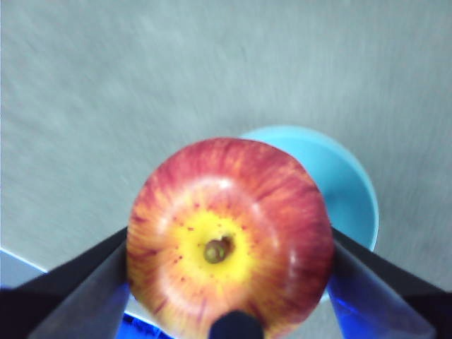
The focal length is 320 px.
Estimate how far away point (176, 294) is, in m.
0.09
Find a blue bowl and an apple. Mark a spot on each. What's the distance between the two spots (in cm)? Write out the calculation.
Blue bowl: at (344, 183), depth: about 22.9 cm
Apple: at (229, 234), depth: about 9.2 cm
Gap in the image plane: about 8.2 cm
Depth gap = 22.9 - 9.2 = 13.7 cm
Straight-line distance = sqrt(gap in the image plane^2 + depth gap^2) = sqrt(8.2^2 + 13.7^2) = 16.0 cm
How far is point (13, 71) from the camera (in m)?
0.32
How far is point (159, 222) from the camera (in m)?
0.10
